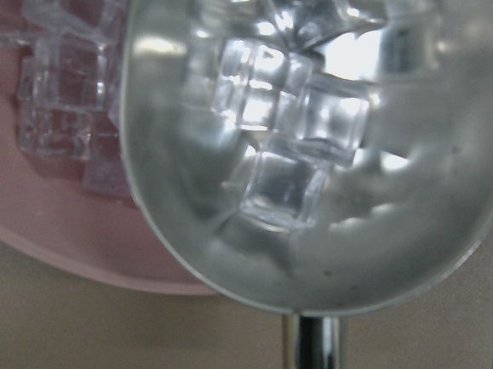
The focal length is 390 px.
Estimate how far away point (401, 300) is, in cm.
9.8
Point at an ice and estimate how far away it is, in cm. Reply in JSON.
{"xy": [286, 184], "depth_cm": 11.5}
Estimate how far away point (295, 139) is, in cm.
11.9
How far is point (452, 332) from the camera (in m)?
0.222
